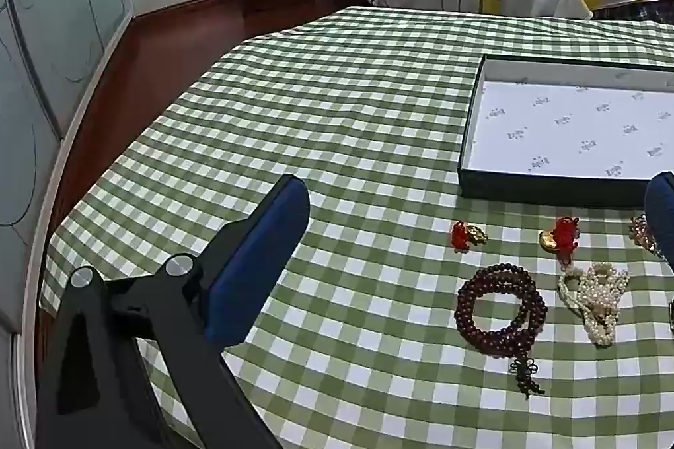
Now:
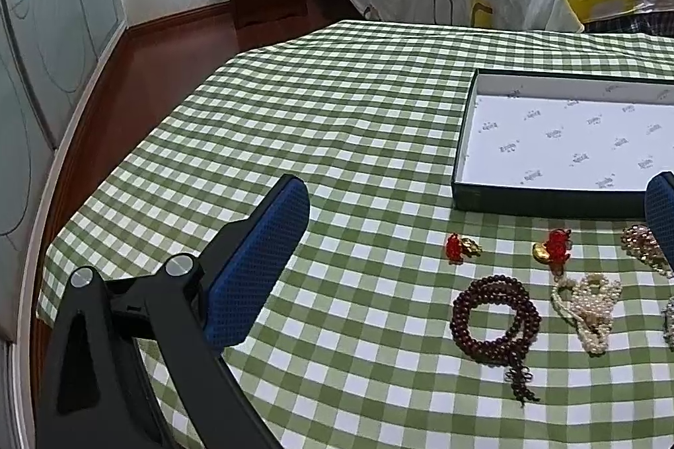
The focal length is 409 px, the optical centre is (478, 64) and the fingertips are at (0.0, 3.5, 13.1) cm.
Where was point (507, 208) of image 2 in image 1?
[513, 196]
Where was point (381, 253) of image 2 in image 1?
[386, 241]
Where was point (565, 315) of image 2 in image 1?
[572, 305]
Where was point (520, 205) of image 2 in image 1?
[527, 192]
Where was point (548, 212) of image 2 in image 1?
[556, 200]
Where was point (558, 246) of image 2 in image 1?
[565, 235]
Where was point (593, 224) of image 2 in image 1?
[601, 213]
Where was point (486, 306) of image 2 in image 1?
[491, 295]
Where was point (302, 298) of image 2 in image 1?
[305, 286]
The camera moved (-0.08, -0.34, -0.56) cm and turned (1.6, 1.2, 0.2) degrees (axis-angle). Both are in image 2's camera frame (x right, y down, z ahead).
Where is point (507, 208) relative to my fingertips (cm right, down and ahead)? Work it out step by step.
In image 1: (513, 196)
Lens distortion: small
With the camera's turn undone = (513, 196) rotated by (-1.6, -1.2, -0.2) degrees = (505, 208)
Parallax in x = 505 - 507 = -2 px, too small to triangulate
Estimated depth: about 33.8 cm
Right of the camera: about 2.5 cm
Down from the camera: about 12.5 cm
From the fingertips = (right, down, depth) - fingertips = (2.5, 12.5, 33.8) - (0.0, 3.5, 13.1) = (2.5, 9.0, 20.7) cm
Would the fingertips close on that exact spot? no
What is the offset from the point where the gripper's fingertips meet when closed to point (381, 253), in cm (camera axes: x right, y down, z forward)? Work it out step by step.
In image 1: (386, 241)
Lens distortion: too large to triangulate
Estimated depth: about 29.8 cm
Right of the camera: about -7.8 cm
Down from the camera: about 15.3 cm
From the fingertips = (right, down, depth) - fingertips = (-7.8, 15.3, 29.8) - (0.0, 3.5, 13.1) = (-7.8, 11.8, 16.7) cm
Would the fingertips close on that exact spot? no
